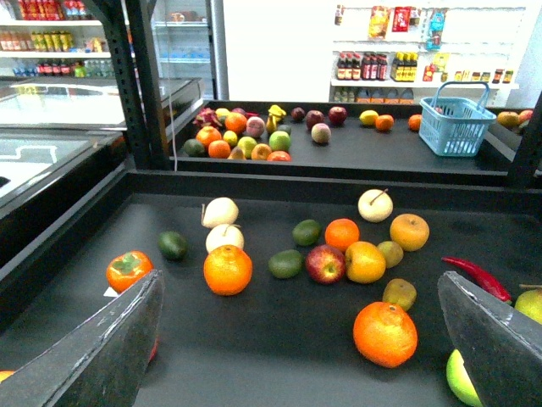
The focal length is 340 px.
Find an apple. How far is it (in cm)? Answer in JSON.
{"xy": [326, 263], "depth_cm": 66.5}
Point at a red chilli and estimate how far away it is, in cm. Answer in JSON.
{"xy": [476, 275], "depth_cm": 70.4}
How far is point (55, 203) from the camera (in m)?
0.82
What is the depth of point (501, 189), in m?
0.93
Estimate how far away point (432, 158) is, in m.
1.34
